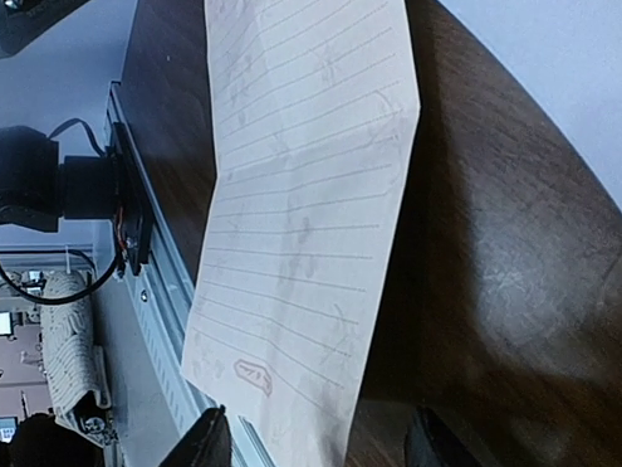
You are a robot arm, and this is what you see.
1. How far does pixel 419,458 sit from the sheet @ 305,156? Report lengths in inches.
I'd say 4.0 inches.
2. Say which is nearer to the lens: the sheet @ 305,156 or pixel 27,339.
the sheet @ 305,156
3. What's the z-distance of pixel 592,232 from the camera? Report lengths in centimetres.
Depth: 7.3 centimetres.
